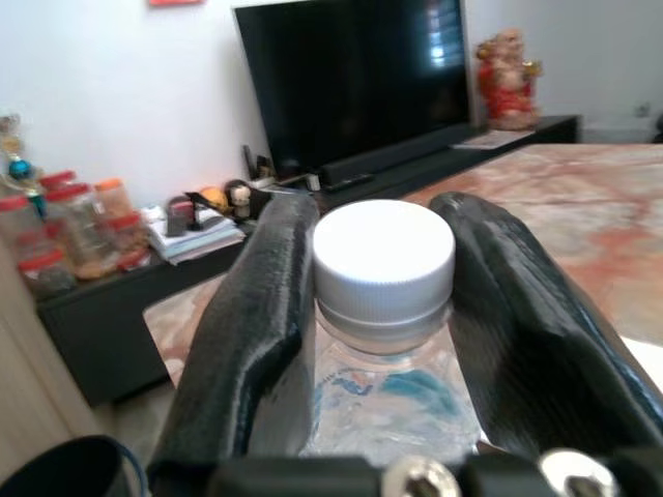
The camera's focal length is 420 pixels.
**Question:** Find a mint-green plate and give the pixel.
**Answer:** I'd need a view that shows the mint-green plate, and this one doesn't.

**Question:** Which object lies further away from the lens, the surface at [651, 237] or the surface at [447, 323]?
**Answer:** The surface at [651, 237].

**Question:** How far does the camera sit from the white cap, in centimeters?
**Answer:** 7.8 cm.

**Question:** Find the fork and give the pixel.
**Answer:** There isn't a fork in this view.

